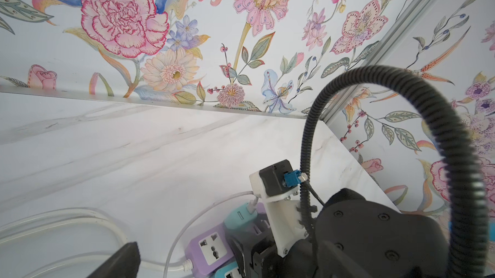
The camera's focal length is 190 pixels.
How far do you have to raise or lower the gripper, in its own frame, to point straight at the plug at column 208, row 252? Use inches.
6.1 inches down.
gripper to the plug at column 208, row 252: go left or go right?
Left.
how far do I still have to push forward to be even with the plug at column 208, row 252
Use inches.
About 4.4 inches.
